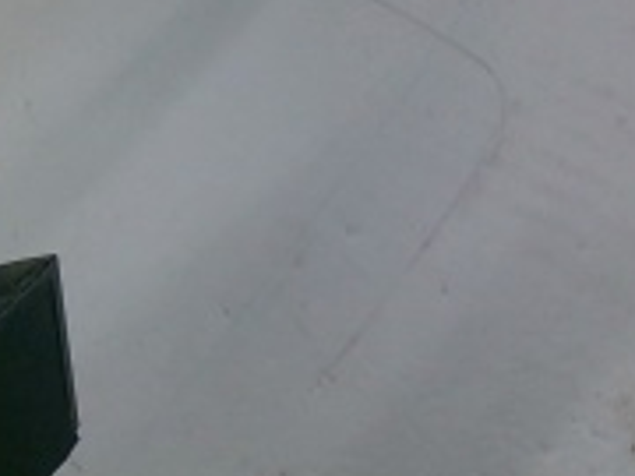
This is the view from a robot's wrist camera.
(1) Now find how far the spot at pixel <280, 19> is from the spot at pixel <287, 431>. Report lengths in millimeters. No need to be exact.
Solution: about 152 mm
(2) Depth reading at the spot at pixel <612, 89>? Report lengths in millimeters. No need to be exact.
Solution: about 266 mm
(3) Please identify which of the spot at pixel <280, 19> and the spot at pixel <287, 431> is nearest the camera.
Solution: the spot at pixel <287, 431>
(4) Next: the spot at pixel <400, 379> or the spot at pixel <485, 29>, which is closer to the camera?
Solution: the spot at pixel <400, 379>
